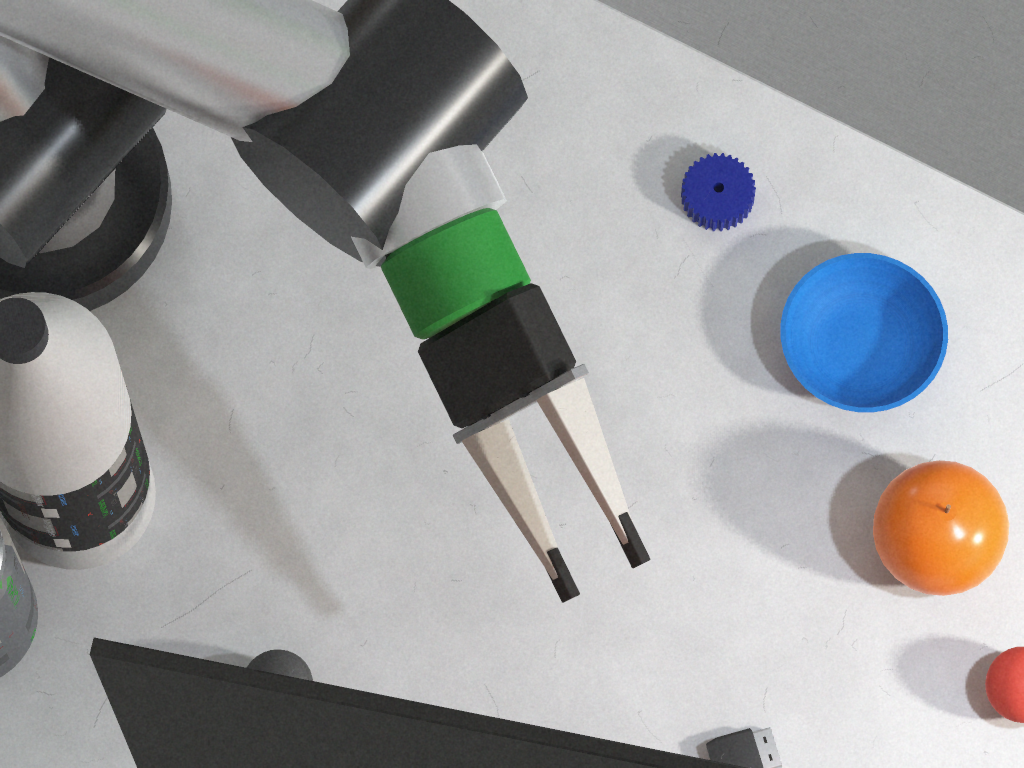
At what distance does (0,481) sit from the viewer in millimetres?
2245

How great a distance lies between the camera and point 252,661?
2346 millimetres

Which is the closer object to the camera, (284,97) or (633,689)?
(284,97)

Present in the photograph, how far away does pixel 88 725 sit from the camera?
2365 millimetres

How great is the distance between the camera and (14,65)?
2259 mm

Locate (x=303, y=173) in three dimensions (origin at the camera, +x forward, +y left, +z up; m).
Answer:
(2.207, 0.109, 0.110)

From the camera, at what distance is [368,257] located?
2233 millimetres

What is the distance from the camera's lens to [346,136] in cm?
219.3

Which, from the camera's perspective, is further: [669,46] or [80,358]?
[669,46]

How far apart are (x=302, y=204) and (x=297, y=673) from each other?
0.876 ft

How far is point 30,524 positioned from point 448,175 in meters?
0.311

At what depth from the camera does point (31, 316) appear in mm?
2109

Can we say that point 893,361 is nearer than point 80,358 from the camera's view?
No

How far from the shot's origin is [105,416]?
2.179m

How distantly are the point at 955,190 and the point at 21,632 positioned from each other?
597 millimetres

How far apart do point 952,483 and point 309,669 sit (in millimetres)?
371

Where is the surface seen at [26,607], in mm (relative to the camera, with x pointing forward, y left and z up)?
(2329, 267, -123)
